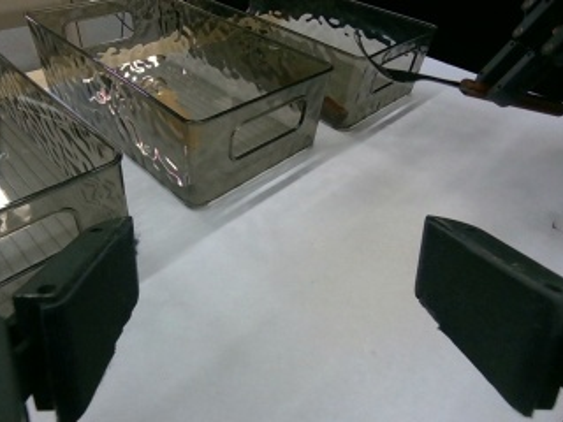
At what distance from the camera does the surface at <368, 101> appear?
40cm.
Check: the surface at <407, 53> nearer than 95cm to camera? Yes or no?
Yes.
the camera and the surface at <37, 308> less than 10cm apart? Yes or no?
Yes.
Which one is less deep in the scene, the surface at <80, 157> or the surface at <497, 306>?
The surface at <497, 306>.
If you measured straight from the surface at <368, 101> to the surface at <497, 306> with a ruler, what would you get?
35cm.
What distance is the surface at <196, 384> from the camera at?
19cm.
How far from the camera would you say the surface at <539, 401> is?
7cm.
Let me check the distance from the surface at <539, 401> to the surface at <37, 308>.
9cm.
